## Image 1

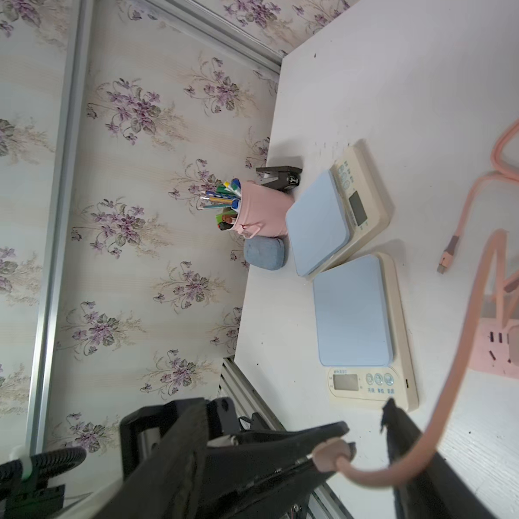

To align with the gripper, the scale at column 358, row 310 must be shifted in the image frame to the left.
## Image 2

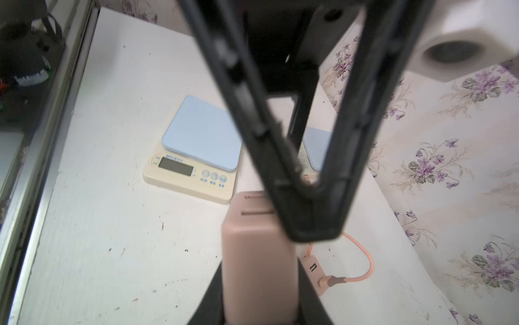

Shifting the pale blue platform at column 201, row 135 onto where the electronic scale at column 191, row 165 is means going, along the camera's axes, 0.007 metres left, 0.047 metres down and 0.023 metres back.
